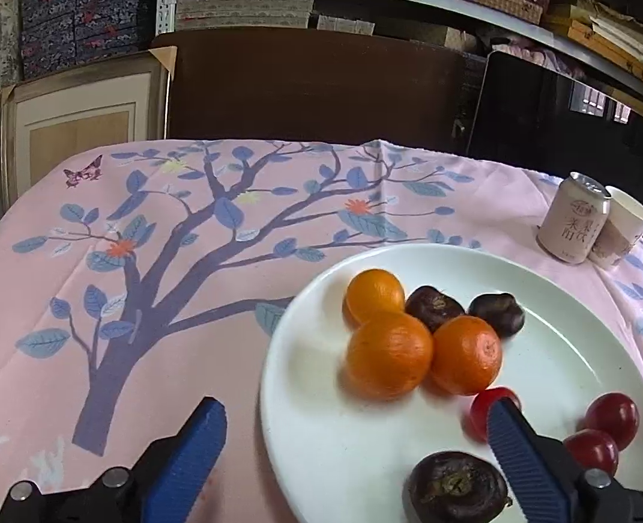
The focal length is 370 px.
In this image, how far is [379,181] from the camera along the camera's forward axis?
409mm

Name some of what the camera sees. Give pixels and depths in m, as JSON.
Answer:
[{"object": "white plate", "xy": [590, 330], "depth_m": 0.221}]

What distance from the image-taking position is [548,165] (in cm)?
96.3

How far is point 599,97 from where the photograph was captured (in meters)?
0.821

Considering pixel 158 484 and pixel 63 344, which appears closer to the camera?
pixel 158 484

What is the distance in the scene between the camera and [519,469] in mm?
77

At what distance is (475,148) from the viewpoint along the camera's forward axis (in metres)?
0.962

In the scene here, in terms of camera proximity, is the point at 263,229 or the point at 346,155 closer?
the point at 263,229

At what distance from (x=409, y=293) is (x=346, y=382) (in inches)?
3.29

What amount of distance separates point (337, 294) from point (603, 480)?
0.594 feet

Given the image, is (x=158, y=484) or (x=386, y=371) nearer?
(x=158, y=484)

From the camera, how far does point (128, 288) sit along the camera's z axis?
248 mm

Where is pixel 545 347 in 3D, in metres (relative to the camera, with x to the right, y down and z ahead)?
(0.164, 0.059, 0.230)

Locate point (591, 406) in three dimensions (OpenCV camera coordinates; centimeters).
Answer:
(16.3, 8.4, 16.6)

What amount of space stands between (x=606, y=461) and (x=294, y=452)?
15.6cm

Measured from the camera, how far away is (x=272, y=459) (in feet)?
0.429

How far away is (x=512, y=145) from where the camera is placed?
3.094 feet

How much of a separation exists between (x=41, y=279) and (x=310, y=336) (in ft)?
0.767
